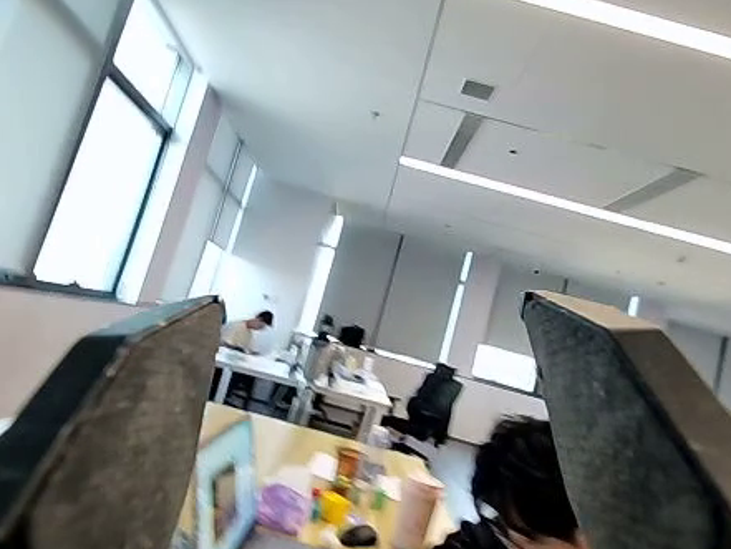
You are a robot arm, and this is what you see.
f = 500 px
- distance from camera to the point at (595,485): 7.1 centimeters
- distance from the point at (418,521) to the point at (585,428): 99.7 centimeters
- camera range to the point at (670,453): 5.9 centimeters
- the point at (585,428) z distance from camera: 7.4 centimeters
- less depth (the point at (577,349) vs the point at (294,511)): the point at (577,349)
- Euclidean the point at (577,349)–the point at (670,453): 2.1 centimeters
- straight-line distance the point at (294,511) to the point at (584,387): 109.9 centimeters
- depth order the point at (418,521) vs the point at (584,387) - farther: the point at (418,521)
